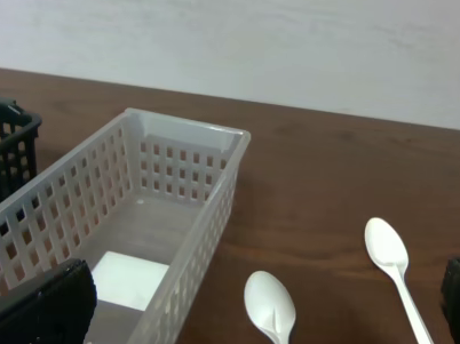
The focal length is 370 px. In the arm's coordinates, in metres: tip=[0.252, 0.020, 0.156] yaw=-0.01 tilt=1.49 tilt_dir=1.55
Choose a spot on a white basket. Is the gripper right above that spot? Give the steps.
White basket: at (116, 233)
Spot straight below the gripper: below the picture
Offset right in the picture ≈ -0.117 m
Offset up in the picture ≈ 0.188 m
Picture right, in the arm's axes = (cos(yaw), sin(yaw)) = (cos(-0.01), sin(-0.01)) = (1.000, -0.010)
Picture up, in the arm's axes = (-sin(yaw), cos(yaw)) = (0.010, 1.000)
Move = offset right × picture right + offset up × picture up = -0.117 × (1.000, -0.010) + 0.188 × (0.010, 1.000) = (-0.115, 0.189) m
New position = tip + move = (0.252, 0.020) + (-0.115, 0.189) = (0.137, 0.209) m
Length of the move = √((-0.115)² + 0.189²) = 0.221 m
Lined up (within 0.02 m)? 0.221 ≥ 0.02, so no
